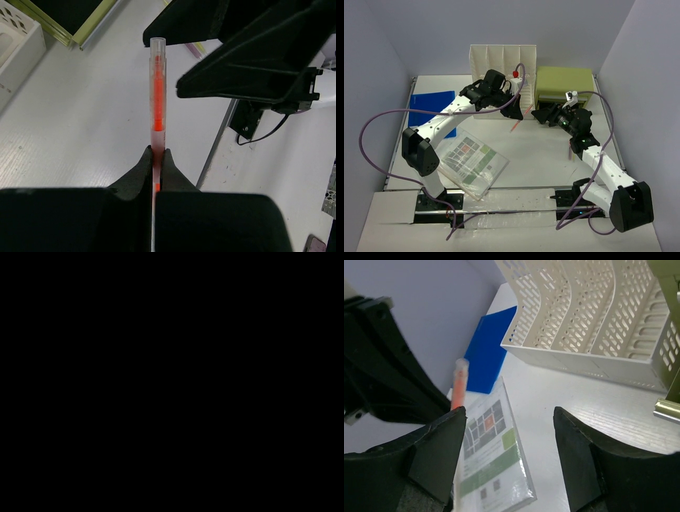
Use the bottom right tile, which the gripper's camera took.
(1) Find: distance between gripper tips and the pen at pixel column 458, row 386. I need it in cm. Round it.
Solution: About 4 centimetres
